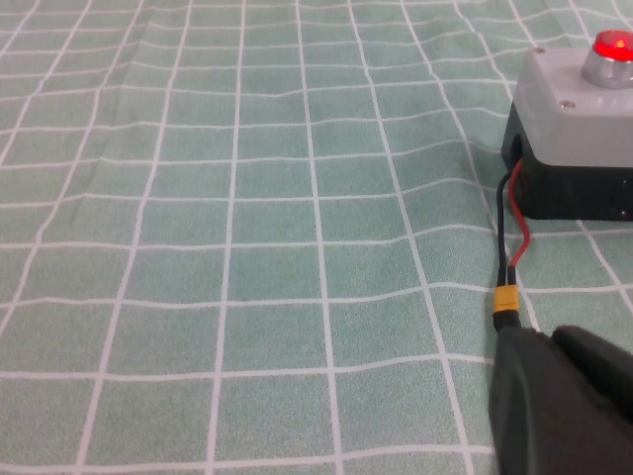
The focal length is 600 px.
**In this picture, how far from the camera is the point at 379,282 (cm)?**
Approximately 28.9 cm.

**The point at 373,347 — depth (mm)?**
Maybe 261 mm.

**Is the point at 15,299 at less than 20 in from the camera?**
Yep

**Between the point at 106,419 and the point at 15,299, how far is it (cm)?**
They're about 9.5 cm apart.

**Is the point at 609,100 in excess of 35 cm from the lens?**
Nope

